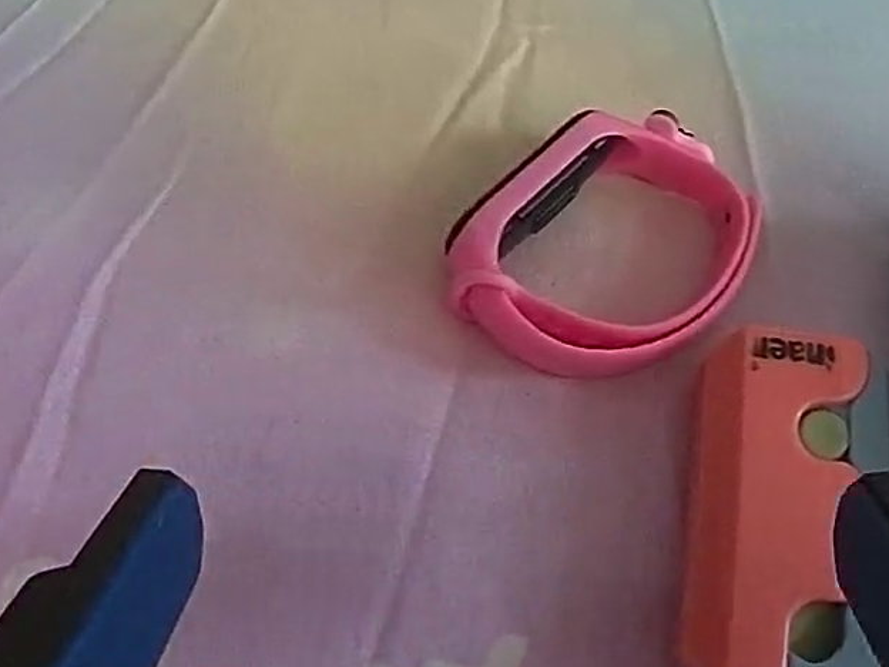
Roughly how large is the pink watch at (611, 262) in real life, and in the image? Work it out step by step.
Physical size ≈ 4.7 cm
Opposite edges: (521, 164), (685, 342)
Size in pixels = √((685 - 521)² + (342 - 164)²) = 242 px
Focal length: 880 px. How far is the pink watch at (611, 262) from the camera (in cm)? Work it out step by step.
Depth = focal length · physical size / size in pixels = 880 · 4.7 / 242 = 17.1 cm
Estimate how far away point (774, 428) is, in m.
0.151
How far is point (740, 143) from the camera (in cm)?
20.2
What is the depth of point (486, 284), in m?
0.163
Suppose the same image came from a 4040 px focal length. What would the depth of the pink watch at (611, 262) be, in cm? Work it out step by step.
Depth = focal length · physical size / size in pixels = 4040 · 4.7 / 242 = 78.5 cm
